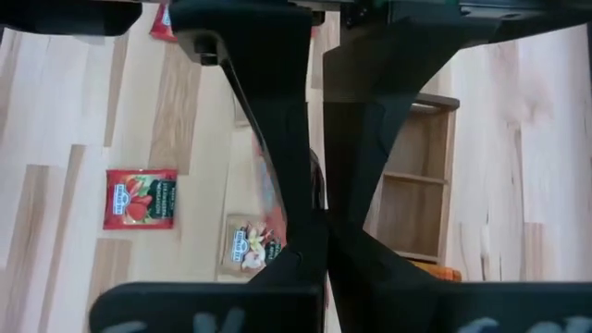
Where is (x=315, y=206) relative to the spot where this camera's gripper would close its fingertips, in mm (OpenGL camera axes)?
(-4, 5, 1)

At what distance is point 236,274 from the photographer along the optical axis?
0.324 m

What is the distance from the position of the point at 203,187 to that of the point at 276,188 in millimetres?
264

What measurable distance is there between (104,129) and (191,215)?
14.0cm

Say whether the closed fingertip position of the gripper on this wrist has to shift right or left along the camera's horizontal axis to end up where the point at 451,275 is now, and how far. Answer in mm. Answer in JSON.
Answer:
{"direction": "right", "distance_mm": 129}

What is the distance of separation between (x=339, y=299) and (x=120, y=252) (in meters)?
0.316

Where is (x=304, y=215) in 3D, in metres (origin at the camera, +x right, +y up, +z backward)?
(0.002, -0.014, -0.093)

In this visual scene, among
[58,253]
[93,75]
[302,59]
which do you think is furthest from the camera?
[93,75]

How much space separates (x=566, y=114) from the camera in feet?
1.227

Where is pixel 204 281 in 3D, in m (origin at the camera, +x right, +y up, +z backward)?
(-0.100, -0.122, -0.323)

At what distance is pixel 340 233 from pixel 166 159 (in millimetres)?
301

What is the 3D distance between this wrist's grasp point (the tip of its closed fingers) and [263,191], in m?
0.237

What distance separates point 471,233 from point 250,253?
0.255 meters

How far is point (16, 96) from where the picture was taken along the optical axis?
33.8 centimetres

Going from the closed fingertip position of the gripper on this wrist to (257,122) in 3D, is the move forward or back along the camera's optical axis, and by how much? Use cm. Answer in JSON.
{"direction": "back", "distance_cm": 3.0}

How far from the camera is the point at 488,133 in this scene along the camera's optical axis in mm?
365

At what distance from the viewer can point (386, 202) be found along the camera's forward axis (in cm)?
34.0

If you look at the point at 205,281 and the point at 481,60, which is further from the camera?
the point at 481,60

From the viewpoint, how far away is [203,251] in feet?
1.073

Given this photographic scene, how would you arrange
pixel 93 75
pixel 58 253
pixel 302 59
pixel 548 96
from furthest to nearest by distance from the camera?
pixel 548 96 > pixel 93 75 > pixel 58 253 > pixel 302 59

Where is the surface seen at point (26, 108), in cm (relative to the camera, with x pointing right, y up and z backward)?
(-30.6, 6.8, -33.6)

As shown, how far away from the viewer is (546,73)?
14.99 inches

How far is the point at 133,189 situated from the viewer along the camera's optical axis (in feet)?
1.072

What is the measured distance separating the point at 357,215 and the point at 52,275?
0.365m

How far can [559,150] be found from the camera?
367mm

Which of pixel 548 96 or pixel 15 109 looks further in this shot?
pixel 548 96

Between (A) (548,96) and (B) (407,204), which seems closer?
(B) (407,204)
